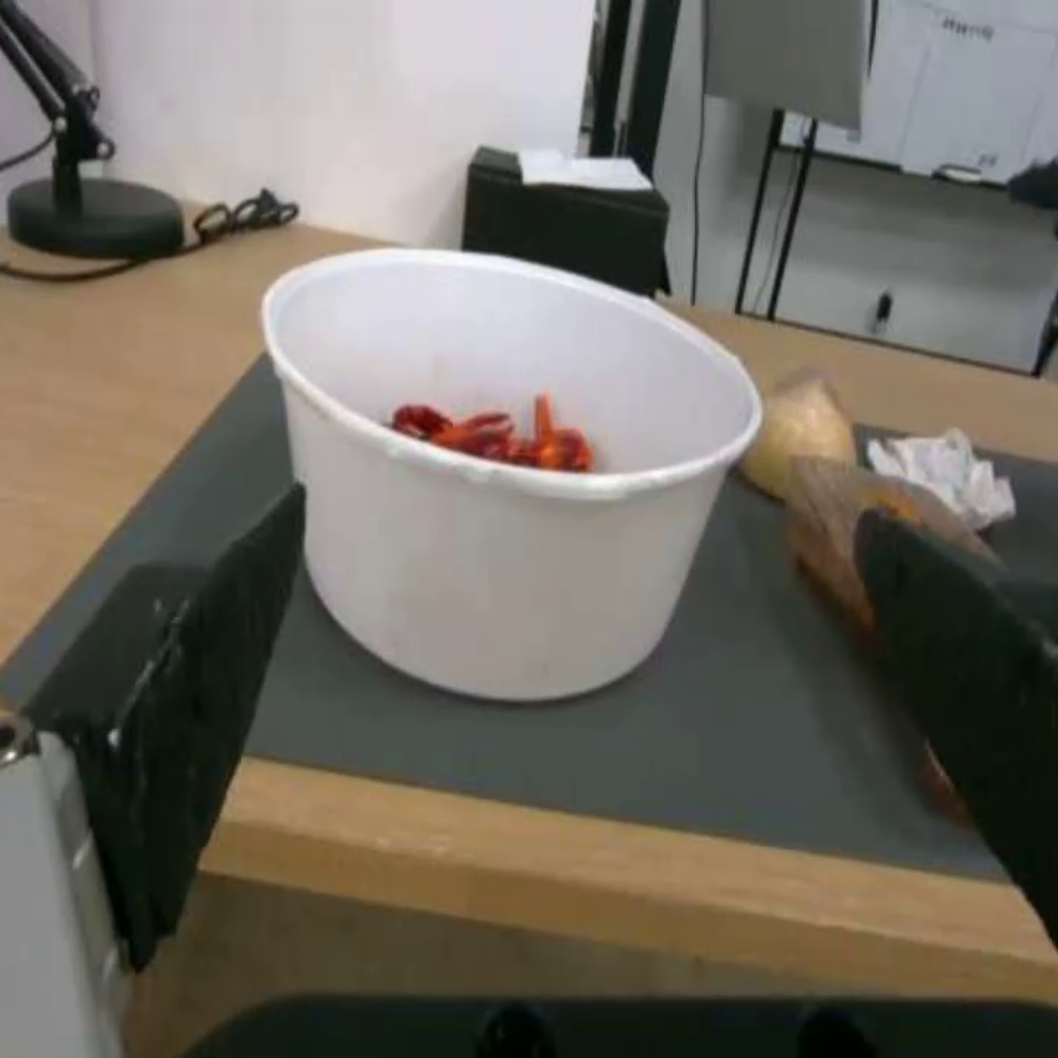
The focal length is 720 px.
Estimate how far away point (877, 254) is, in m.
2.976
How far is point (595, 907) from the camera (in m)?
0.251
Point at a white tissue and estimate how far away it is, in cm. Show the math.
Location: (942, 465)
Edge pixels: (898, 439), (1014, 508)
Apparent span = sqrt((1014 - 898)^2 + (508 - 439)^2) = 135 px
Physical span: about 9.2 cm
Distance from the camera = focal length * physical span / apparent span = 720 * 9.2 / 135 = 49.1 cm
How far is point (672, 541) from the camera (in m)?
0.282
